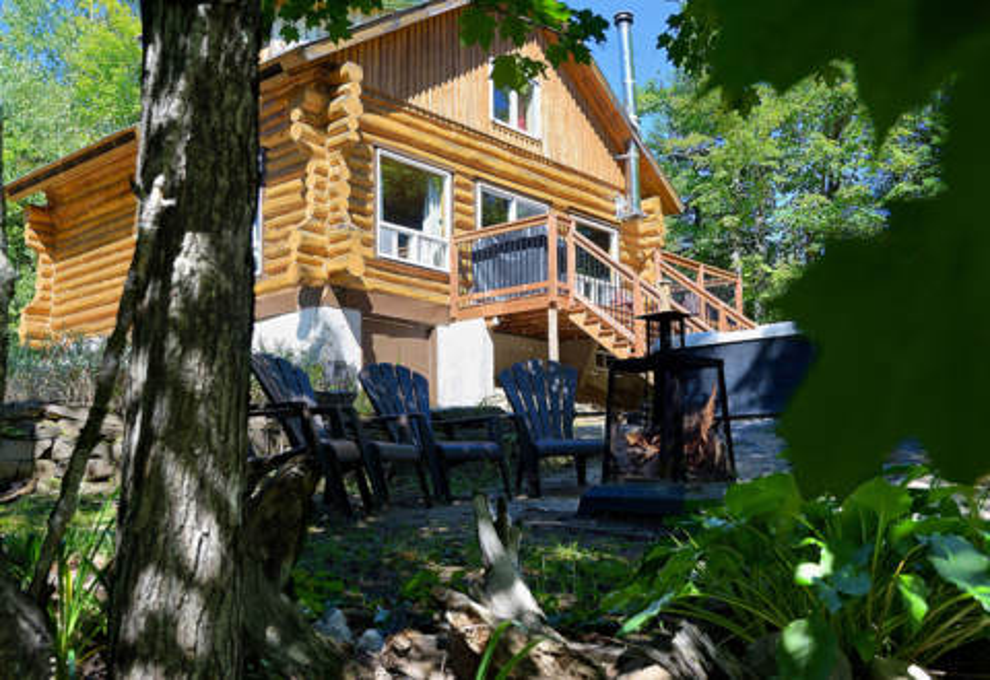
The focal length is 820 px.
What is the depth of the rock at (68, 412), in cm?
645.7
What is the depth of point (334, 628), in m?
2.357
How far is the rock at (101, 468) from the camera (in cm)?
616.2
